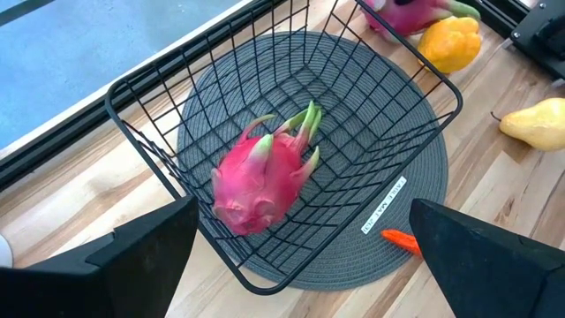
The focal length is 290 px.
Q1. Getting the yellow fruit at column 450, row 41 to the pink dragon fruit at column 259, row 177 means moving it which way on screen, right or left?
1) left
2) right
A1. 1

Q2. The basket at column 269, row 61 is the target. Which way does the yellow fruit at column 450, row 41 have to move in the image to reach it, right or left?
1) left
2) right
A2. 1

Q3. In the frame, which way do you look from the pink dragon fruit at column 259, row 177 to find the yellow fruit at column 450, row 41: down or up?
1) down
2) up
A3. 2

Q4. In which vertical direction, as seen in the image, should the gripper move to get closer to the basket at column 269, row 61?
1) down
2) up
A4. 2

